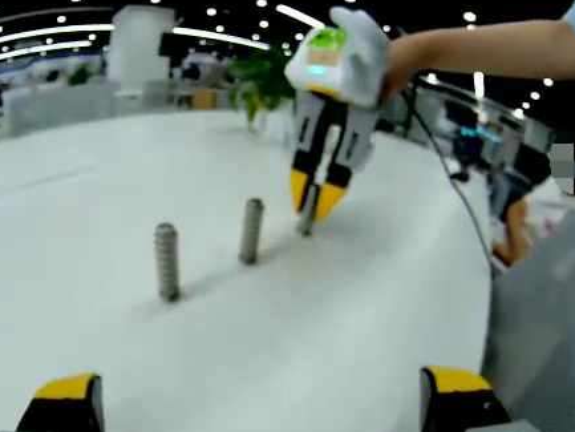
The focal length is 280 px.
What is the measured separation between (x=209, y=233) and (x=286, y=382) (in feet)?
0.561

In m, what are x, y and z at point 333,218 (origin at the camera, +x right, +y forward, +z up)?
(0.060, 0.360, -0.003)

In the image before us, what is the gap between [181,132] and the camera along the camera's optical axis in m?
0.705

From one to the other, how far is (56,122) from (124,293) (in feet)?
3.138

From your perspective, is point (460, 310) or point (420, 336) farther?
point (460, 310)

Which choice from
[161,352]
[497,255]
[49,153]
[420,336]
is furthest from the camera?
[497,255]

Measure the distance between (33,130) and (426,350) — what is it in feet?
3.811

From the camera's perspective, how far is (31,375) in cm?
9.2

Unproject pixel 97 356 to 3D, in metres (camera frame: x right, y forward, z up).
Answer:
(-0.111, 0.123, -0.082)

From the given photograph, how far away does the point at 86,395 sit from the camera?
0.061 m

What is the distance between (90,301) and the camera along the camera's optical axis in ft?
0.523

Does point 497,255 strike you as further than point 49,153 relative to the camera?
Yes

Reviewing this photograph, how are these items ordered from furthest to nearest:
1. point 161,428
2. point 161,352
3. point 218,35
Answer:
point 218,35, point 161,352, point 161,428

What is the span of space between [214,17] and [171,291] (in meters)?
6.094

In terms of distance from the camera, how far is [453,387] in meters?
0.073

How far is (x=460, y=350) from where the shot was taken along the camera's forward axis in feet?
0.602

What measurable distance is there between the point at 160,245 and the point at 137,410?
9.9 cm

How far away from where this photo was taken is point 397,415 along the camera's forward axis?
0.423ft

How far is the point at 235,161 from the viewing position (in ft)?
1.684

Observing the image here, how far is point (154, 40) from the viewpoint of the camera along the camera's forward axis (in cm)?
388.3

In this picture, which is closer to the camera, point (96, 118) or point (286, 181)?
point (286, 181)

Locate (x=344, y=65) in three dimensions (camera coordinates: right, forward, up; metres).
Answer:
(0.042, 0.177, 0.106)

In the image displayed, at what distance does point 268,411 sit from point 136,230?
0.697ft
